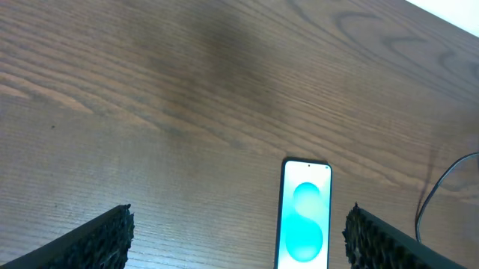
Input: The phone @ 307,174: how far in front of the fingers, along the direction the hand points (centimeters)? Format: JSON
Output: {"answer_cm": 20}
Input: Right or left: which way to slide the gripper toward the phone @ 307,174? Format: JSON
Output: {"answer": "right"}
